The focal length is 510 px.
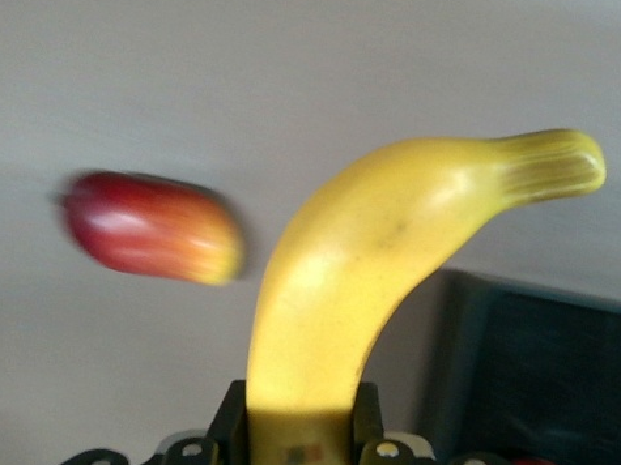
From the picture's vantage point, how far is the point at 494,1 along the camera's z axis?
34.9 cm

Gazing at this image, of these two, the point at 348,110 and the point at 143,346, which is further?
the point at 143,346

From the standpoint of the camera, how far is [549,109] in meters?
0.35

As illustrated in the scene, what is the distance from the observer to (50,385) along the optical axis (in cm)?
39.2

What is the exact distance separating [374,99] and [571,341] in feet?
0.76

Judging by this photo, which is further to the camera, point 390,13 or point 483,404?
point 483,404

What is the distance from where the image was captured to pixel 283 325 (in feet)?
0.42

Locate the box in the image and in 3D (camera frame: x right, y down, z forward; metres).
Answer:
[591, 402], at (0.214, 0.130, 0.373)

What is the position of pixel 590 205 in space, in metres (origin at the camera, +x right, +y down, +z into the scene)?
(0.205, -0.020, 0.360)

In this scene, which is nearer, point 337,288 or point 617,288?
point 337,288

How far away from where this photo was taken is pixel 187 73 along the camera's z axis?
363mm

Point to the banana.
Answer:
[361,278]

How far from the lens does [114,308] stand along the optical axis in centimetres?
38.3

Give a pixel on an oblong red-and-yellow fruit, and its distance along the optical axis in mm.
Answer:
(153,226), 320 mm

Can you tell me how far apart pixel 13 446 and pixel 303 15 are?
39.2 centimetres

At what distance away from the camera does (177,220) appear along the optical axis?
12.72 inches

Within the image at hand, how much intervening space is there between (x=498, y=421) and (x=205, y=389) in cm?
22.4

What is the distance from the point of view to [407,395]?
1.248 feet

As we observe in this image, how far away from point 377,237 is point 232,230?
232 millimetres

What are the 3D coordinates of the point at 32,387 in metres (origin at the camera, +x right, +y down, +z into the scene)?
(-0.212, 0.118, 0.392)
